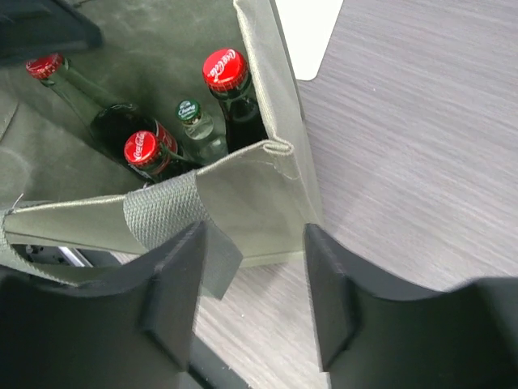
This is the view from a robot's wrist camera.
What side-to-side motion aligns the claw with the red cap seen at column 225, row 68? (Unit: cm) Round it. 2 to the left
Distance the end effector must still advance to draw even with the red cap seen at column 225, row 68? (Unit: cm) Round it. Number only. 9
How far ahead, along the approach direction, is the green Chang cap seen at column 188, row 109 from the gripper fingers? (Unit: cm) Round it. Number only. 19
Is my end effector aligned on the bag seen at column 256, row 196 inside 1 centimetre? no
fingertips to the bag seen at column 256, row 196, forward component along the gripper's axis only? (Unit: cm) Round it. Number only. 4
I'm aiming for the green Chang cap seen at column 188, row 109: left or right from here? left
